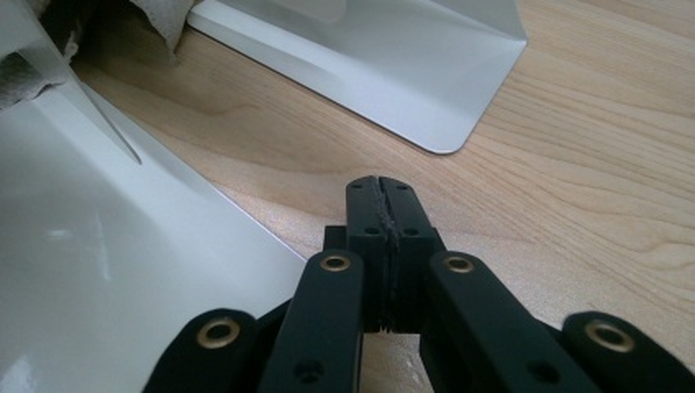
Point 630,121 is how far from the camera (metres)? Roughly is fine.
Depth: 0.14m.
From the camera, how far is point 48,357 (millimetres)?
Point 48,357 sits about 92mm away.
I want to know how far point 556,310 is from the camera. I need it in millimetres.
103mm, roughly.
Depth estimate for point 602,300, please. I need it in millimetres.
Around 105mm.
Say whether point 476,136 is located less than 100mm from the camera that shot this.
No
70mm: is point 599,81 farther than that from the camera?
Yes
